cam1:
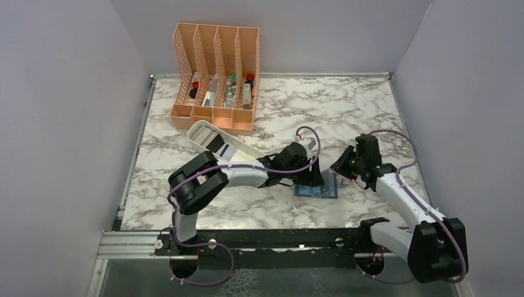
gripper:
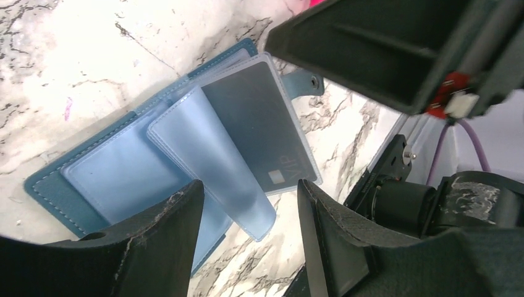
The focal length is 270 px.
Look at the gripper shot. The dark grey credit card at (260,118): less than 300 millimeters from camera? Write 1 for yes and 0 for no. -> 1
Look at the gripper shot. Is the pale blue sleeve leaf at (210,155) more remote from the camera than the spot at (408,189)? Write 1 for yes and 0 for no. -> 0
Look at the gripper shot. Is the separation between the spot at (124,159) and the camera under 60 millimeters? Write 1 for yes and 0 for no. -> 0
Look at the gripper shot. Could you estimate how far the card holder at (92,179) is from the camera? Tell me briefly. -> Looking through the camera, the card holder at (92,179) is about 133 millimeters away.
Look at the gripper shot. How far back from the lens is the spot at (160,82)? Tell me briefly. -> The z-distance from the camera to the spot at (160,82) is 158 millimeters.
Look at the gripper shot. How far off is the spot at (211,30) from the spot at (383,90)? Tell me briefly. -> distance from the spot at (383,90) to the spot at (211,30) is roughly 117 millimeters
